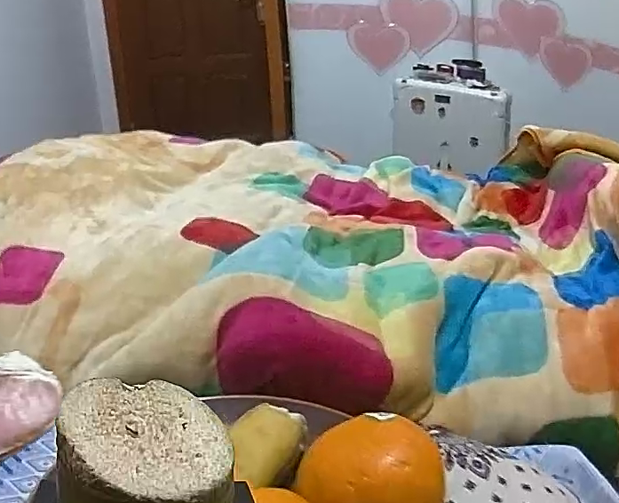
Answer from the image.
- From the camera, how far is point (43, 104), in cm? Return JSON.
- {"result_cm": 217.0}
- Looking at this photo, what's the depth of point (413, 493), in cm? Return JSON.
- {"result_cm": 19.8}
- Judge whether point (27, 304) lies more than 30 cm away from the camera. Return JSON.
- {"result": true}
